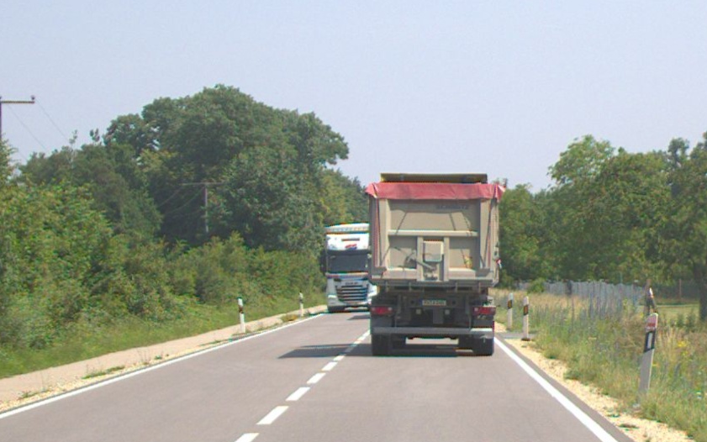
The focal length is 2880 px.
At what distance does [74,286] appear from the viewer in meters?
71.2

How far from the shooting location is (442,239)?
182 ft

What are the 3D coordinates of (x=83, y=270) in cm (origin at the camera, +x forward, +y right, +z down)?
(7572, -705, 130)

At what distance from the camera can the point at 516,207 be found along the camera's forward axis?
55.5 meters

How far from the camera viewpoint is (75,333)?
70594 mm

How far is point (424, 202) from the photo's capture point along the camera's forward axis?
183ft

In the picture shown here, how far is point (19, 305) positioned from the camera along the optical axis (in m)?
65.8

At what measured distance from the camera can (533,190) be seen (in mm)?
55876

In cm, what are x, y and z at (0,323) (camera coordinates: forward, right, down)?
(6066, -740, 213)

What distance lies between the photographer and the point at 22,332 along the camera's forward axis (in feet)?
215

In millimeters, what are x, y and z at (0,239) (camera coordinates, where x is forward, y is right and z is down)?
(56156, -6832, 359)

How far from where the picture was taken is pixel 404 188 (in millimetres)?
55714
